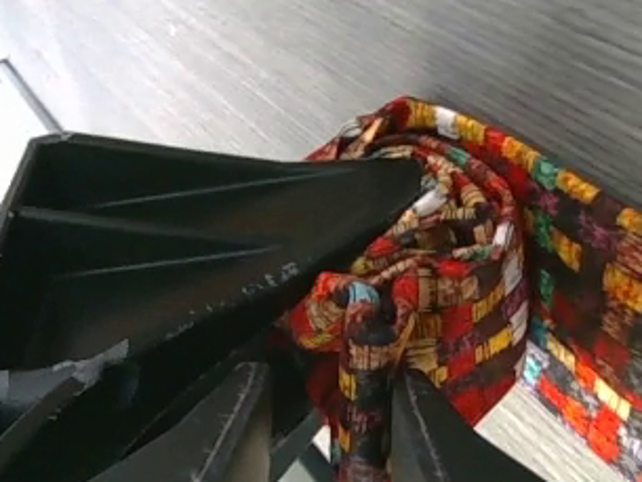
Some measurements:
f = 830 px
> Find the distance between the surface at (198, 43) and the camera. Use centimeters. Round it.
Approx. 28 cm
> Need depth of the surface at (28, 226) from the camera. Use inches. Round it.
Approx. 6 in
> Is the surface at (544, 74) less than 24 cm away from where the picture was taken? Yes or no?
Yes
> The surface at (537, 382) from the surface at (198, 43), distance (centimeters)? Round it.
Approx. 17 cm
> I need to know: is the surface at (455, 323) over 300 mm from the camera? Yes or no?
No
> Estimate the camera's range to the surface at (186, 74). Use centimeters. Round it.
Approx. 31 cm
